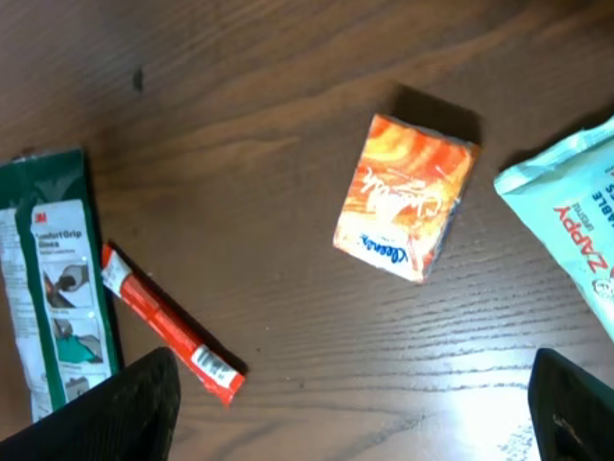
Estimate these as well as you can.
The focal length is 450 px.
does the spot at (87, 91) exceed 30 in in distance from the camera Nope
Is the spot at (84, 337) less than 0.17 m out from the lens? Nope
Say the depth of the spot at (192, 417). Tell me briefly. The distance between the lens and the spot at (192, 417) is 364 mm.
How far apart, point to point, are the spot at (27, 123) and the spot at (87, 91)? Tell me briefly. The spot at (27, 123) and the spot at (87, 91) sit about 83 mm from each other.
